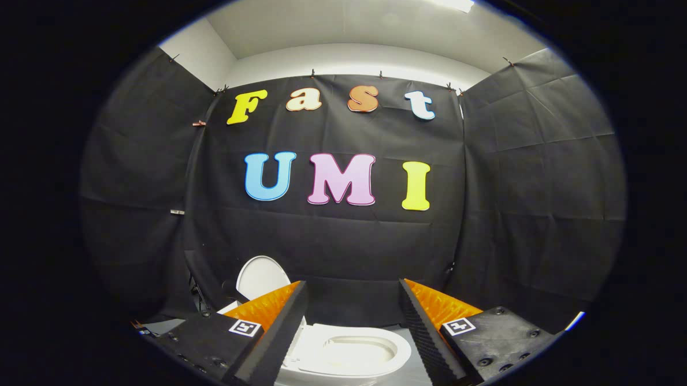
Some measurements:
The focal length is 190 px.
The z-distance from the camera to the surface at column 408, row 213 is 0.973 meters.
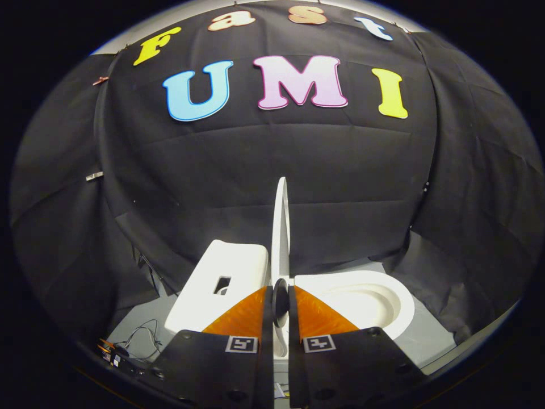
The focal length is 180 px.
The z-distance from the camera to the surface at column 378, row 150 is 0.716 meters.
